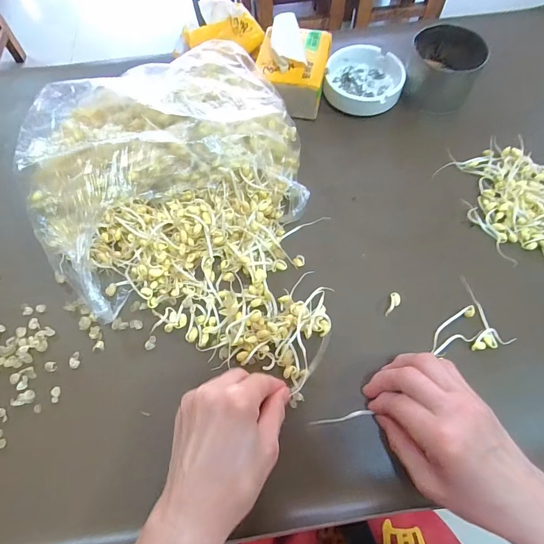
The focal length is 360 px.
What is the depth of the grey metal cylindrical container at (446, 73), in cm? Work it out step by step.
Edges: (456, 25), (436, 112)
True span ≈ 11.2 cm
Apparent span = √((456 - 436)² + (112 - 25)²) = 89 px
Depth = focal length × true span / apparent span = 360 × 11.2 / 89 = 45.3 cm
